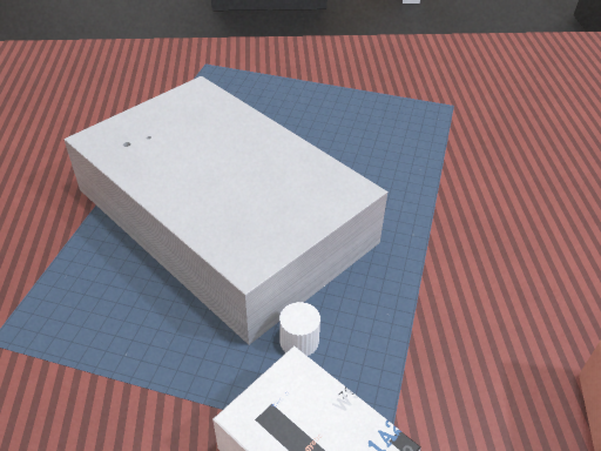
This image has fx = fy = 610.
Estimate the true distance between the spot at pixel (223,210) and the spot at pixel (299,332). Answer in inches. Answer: Around 4 inches
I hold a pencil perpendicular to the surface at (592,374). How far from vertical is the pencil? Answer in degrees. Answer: Around 90 deg
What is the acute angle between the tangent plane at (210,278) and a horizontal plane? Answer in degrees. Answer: Around 90 deg
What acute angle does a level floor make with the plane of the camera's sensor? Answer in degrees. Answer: Around 45 deg
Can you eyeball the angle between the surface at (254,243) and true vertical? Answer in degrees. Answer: Around 90 deg
